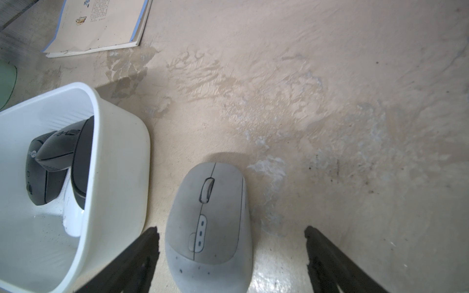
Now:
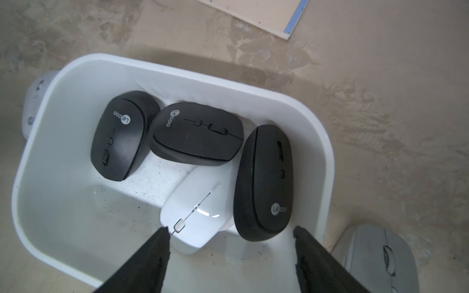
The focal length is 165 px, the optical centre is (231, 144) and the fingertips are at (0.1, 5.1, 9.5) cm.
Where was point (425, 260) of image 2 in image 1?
[281, 183]
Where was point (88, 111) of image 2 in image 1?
[16, 157]
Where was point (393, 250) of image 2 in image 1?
[215, 179]
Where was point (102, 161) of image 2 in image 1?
[29, 191]
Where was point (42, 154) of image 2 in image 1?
out of view
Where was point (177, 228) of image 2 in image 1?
[65, 225]
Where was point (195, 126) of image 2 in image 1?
[57, 136]
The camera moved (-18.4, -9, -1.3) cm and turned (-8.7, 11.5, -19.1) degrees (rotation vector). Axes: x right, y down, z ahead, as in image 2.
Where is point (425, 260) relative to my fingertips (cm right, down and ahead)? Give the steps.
Same point in image 1: (281, 183)
Lens distortion: small
Without the rotation = (281, 183) rotated by (8.7, -11.5, 19.1) degrees = (236, 165)
Parallax in x = 236 − 425 = -189 px
Pixels from centre = 236 − 231 = 5 px
Depth = (focal length × move right − pixels from centre × move ahead) / parallax = (165 × (-18.4) − 5 × (-1.3)) / (-189) = (-3036 − (-6.5)) / (-189) = -3029.5 / (-189) = 16.0 cm
Right of the camera ≈ 18.9 cm
Down from the camera ≈ 10.5 cm
From the fingertips = (right, down, depth) − fingertips = (18.9, 10.5, 16.0) − (0.1, 5.1, 9.5) = (18.8, 5.4, 6.5) cm
Between the fingers? no
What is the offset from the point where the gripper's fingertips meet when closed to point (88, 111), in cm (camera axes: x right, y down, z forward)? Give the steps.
Same point in image 1: (16, 157)
Lens distortion: small
Without the rotation = (16, 157) rotated by (8.7, -11.5, 19.1) degrees = (-104, 22)
Parallax in x = -104 − 88 = -192 px
Pixels from centre = -104 − 231 = -335 px
Depth = (focal length × move right − pixels from centre × move ahead) / parallax = (165 × (-18.4) − (-335) × (-1.3)) / (-192) = (-3036 − 435.5) / (-192) = -3471.5 / (-192) = 18.1 cm
Right of the camera ≈ -15.8 cm
Down from the camera ≈ -3.4 cm
From the fingertips = (right, down, depth) − fingertips = (-15.8, -3.4, 18.1) − (0.1, 5.1, 9.5) = (-15.9, -8.5, 8.6) cm
Between the fingers? no
